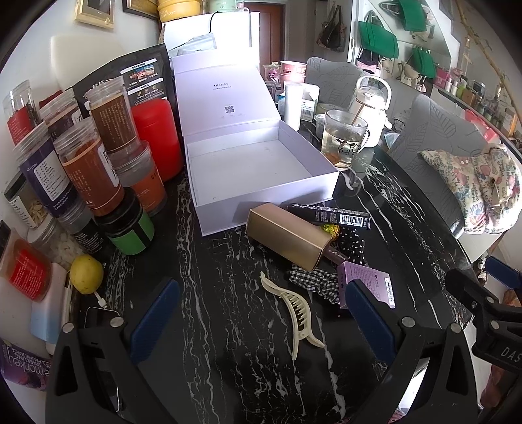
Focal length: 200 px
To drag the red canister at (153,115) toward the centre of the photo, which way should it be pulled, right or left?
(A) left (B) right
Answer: B
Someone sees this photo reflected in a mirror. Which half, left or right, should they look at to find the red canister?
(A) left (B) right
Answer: B
